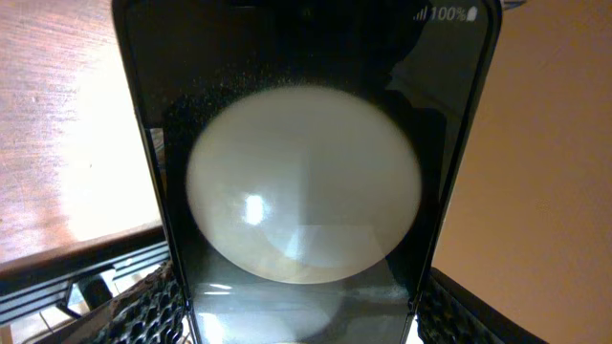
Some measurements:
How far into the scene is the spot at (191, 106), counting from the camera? 2.7 inches
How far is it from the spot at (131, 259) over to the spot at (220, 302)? 14.7 inches
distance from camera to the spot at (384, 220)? 3.2 inches
